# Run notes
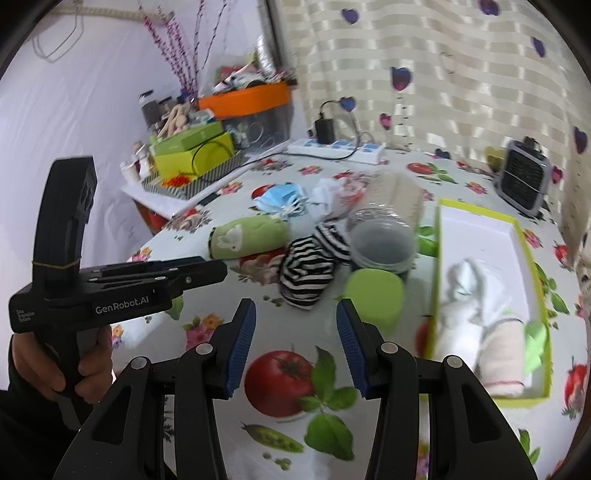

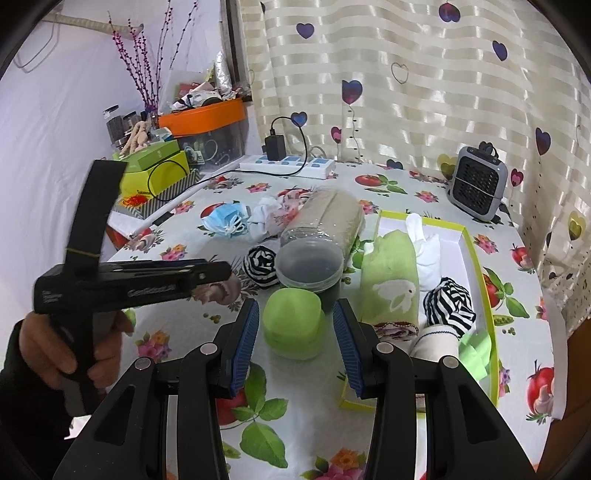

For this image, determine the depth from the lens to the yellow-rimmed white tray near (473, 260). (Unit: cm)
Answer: Maybe 24.4 centimeters.
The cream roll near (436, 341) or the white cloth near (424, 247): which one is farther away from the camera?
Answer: The white cloth is farther.
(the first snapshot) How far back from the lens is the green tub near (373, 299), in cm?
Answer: Depth: 16.5 centimeters.
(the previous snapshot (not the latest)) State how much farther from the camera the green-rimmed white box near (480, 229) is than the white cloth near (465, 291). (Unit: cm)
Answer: The green-rimmed white box near (480, 229) is farther by 9.9 centimeters.
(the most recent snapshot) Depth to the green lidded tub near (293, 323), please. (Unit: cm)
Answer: Roughly 17.5 centimeters from the viewpoint.
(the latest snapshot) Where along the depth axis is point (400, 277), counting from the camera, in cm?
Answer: Estimated at 19.6 centimeters.
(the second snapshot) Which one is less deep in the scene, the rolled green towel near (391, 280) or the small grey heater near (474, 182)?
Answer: The rolled green towel, I think.
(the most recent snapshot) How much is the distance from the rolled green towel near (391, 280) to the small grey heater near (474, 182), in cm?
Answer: Just about 33.2 centimeters.
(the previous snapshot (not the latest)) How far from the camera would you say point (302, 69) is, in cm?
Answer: About 51.8 centimeters from the camera.
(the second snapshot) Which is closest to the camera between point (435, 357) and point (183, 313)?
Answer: Point (435, 357) is the nearer one.
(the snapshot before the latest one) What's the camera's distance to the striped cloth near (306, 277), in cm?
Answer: Maybe 23.8 centimeters.
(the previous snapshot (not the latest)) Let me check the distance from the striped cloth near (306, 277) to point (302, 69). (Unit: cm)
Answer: I get 62.3 centimeters.
